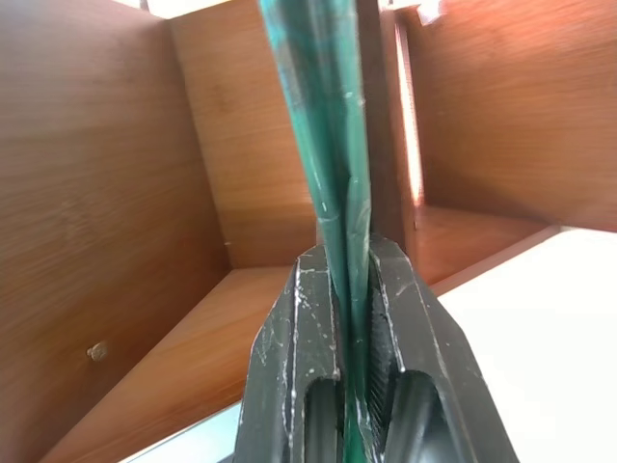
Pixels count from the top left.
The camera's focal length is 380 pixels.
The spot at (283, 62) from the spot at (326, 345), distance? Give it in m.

0.047 meters

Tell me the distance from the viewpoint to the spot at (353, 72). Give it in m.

0.063 meters

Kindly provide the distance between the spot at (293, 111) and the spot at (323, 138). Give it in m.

0.007 meters

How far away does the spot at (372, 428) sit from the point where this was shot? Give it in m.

0.073 meters

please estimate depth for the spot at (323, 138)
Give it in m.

0.064 meters

